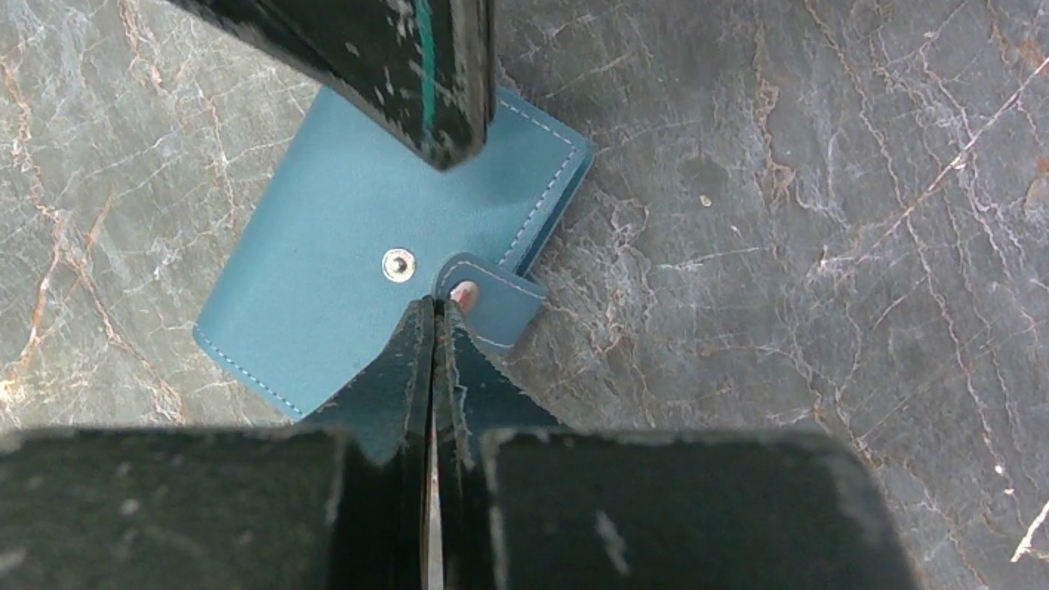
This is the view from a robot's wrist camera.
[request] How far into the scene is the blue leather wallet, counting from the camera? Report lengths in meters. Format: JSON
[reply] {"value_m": 0.168}
